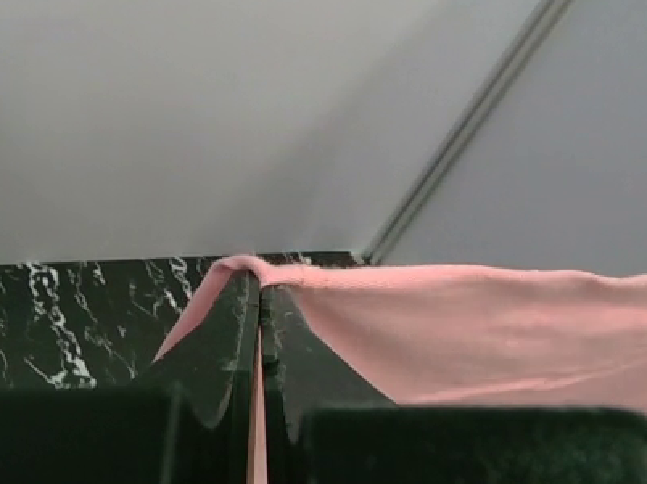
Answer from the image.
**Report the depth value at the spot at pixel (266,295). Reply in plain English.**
It's 12.3 cm away.

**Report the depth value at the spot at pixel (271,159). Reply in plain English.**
It's 93.4 cm away.

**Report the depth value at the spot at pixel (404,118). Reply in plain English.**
It's 101.9 cm away.

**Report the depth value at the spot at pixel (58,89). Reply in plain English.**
It's 67.1 cm away.

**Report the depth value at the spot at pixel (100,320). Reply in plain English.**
It's 83.8 cm away.

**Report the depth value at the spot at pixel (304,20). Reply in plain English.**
It's 77.2 cm away.

